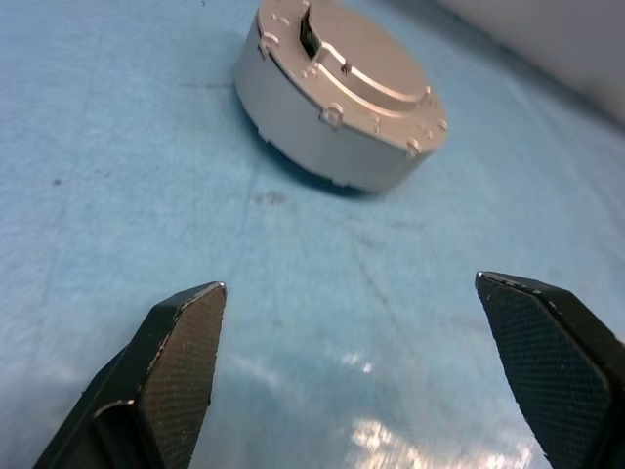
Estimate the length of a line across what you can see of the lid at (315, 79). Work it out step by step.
Physical size ≈ 9.1 cm
Endpoints: (248, 32), (426, 157)
Size in the image = √((426 - 248)² + (157 - 32)²) = 218 px
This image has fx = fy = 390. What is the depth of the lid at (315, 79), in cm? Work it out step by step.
Depth = focal length · physical size / size in the image = 390 · 9.1 / 218 = 16.3 cm
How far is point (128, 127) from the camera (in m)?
0.142
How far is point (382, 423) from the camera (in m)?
0.129
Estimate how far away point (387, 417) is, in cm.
13.1
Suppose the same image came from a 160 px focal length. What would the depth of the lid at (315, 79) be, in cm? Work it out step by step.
Depth = focal length · physical size / size in the image = 160 · 9.1 / 218 = 6.7 cm
